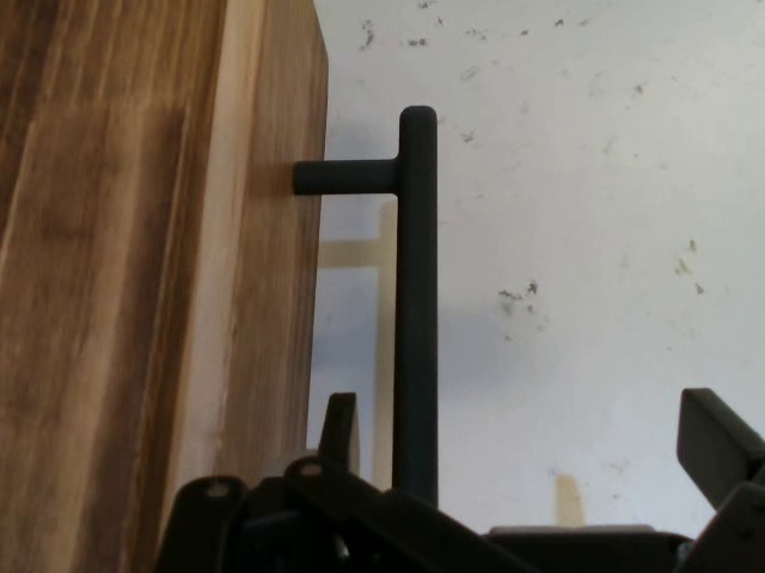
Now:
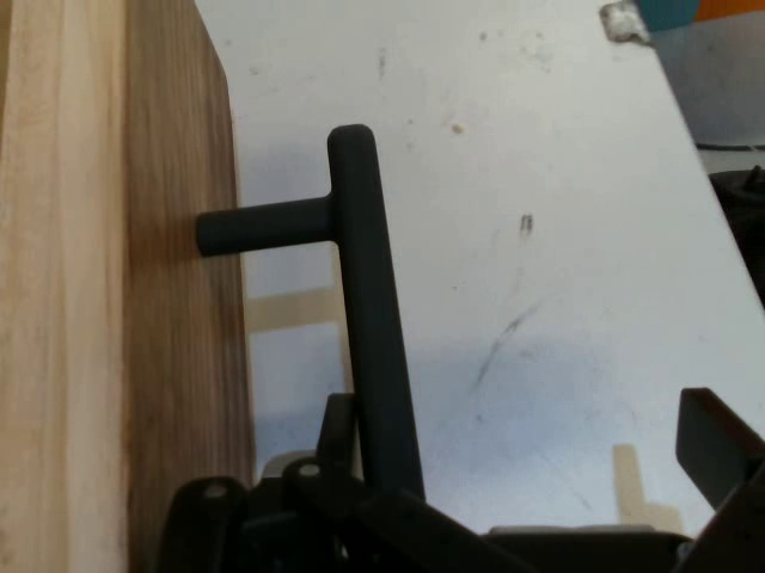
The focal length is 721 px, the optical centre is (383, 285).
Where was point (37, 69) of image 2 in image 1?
out of view
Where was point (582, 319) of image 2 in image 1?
out of view
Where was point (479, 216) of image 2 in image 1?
out of view
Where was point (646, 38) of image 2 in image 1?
out of view
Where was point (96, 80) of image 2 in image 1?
out of view
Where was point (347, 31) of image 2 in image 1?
out of view
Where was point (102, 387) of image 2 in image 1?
out of view
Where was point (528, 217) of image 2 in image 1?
out of view
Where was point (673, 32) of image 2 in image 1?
out of view
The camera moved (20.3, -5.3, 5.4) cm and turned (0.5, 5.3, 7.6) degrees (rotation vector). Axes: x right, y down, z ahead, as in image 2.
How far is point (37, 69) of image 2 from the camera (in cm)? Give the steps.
Match in image 1: out of view, so can't triangulate
Estimated depth ≈ 15.3 cm
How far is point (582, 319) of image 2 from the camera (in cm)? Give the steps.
Match in image 1: out of view, so can't triangulate
Estimated depth ≈ 26.0 cm
